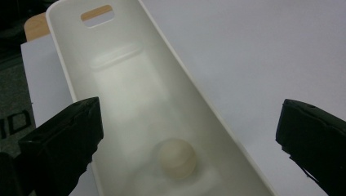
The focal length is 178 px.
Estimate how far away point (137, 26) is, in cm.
24.4
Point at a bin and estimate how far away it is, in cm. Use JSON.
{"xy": [196, 94], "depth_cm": 14.8}
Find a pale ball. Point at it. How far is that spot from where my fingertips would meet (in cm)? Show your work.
Where the fingertips would meet: pixel (188, 109), depth ≈ 11.4 cm
Pale ball: pixel (175, 157), depth ≈ 20.6 cm
Ahead = object depth − fingertip depth = 20.6 − 11.4 = 9.2 cm
Right of the fingertips ≈ -0.6 cm
Down from the fingertips ≈ 6.1 cm
Straight-line distance = √(ahead² + right² + down²) = √(9.2² + (-0.6)² + 6.1²) = 11.1 cm
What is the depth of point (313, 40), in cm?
27.6
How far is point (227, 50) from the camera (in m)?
0.274
